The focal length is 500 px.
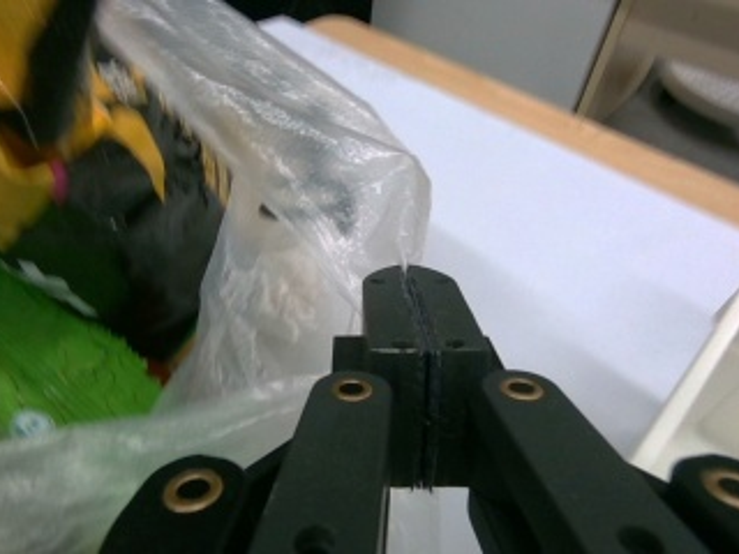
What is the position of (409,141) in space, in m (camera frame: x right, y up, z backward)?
(0.028, 0.094, -0.349)

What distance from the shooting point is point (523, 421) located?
63 mm

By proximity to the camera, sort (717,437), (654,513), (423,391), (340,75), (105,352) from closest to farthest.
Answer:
(654,513), (423,391), (105,352), (717,437), (340,75)

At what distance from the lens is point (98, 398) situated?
103 mm

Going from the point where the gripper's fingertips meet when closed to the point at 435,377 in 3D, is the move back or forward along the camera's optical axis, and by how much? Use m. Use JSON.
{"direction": "back", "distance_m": 0.033}

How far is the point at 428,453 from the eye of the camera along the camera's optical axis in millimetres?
80

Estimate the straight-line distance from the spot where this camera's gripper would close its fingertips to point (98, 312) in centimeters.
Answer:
8.0

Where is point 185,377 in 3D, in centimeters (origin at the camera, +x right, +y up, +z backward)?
(-4.7, -2.6, -12.8)

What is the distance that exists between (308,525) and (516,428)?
28 millimetres

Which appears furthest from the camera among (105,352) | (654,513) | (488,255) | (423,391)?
(488,255)

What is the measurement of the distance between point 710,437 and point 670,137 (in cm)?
159.8

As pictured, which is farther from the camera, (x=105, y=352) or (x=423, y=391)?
(x=105, y=352)

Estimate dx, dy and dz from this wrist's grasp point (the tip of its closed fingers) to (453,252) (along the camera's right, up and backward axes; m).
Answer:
(0.040, 0.020, -0.167)

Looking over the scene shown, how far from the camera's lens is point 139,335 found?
13.5 cm

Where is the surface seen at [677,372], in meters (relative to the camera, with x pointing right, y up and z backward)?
(0.144, -0.045, -0.235)

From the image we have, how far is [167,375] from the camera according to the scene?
124 mm

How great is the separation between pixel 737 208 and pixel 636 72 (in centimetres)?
147.5

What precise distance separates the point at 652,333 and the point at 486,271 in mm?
87

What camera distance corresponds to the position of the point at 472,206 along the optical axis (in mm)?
307

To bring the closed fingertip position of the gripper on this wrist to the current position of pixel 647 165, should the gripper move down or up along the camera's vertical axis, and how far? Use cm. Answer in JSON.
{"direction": "up", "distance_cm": 8.9}

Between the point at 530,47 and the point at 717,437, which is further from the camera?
the point at 530,47

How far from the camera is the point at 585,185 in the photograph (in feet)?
1.08

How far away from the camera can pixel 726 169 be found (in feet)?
4.67

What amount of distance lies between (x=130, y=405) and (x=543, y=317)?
7.99 inches

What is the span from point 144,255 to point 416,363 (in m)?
0.08

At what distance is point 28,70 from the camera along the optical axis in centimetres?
7.3
